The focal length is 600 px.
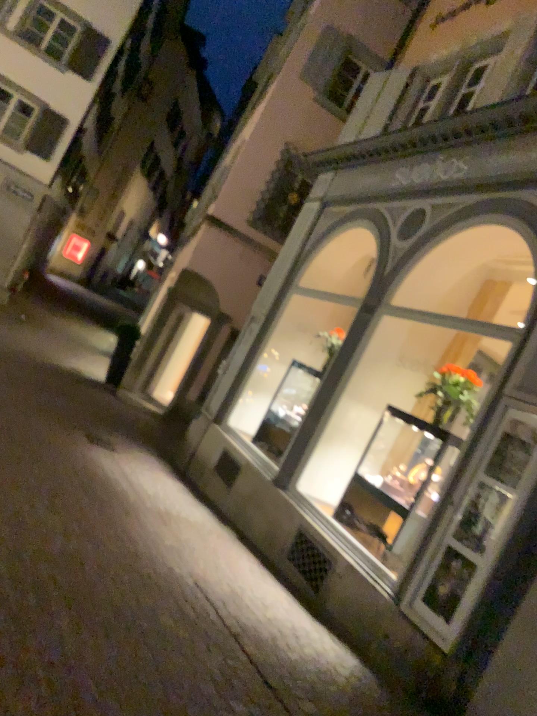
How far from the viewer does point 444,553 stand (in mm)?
3963

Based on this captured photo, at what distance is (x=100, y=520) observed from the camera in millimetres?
4473

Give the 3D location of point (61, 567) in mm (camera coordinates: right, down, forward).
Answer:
(-1140, 1202, 3328)

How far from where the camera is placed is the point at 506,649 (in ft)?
11.2

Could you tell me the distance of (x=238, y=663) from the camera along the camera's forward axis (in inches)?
125

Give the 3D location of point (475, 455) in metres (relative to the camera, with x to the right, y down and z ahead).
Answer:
(1.40, 0.71, 4.06)

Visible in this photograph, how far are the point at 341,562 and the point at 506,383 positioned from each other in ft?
6.21

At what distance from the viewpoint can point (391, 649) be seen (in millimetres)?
3877

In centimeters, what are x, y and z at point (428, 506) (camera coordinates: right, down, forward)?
(121, 118, 454)

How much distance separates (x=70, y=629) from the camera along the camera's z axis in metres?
2.70

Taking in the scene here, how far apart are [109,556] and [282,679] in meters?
1.32

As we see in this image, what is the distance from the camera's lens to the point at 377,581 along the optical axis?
4.36 meters

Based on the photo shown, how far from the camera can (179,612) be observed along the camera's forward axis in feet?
11.4

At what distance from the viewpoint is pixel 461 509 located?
396 centimetres
